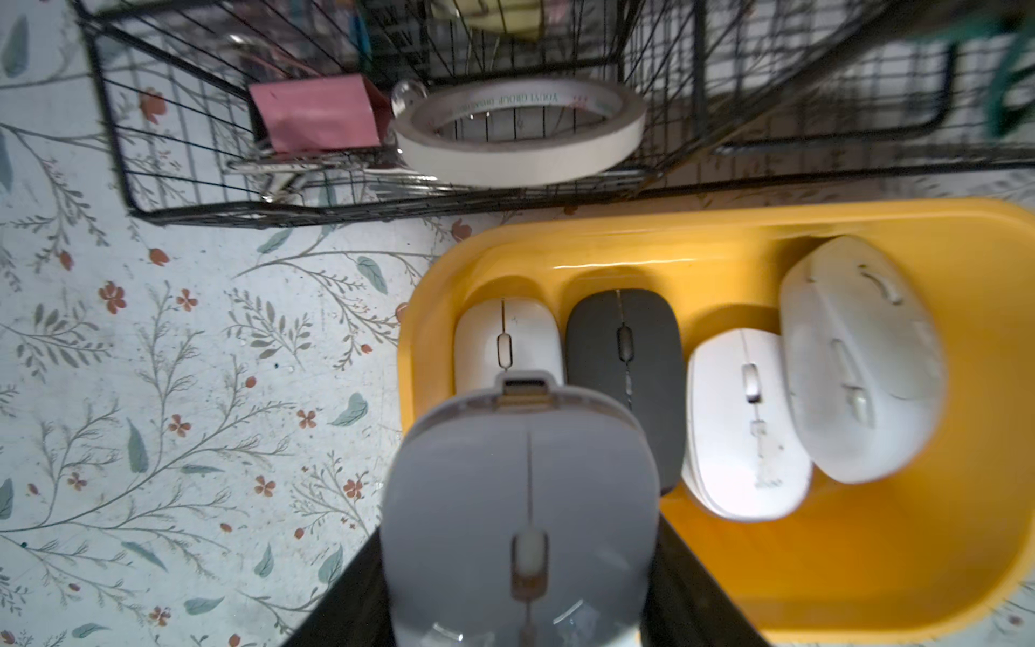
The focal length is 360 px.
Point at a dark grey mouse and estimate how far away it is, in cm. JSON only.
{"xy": [623, 349], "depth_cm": 17.2}
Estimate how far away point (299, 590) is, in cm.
24.1
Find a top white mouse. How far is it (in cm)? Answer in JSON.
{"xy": [508, 335], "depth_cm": 17.9}
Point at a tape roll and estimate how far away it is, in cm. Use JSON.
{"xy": [530, 163], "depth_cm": 10.3}
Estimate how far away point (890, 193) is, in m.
0.169
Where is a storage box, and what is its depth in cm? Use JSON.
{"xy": [892, 558], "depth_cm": 15.6}
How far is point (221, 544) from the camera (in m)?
0.239
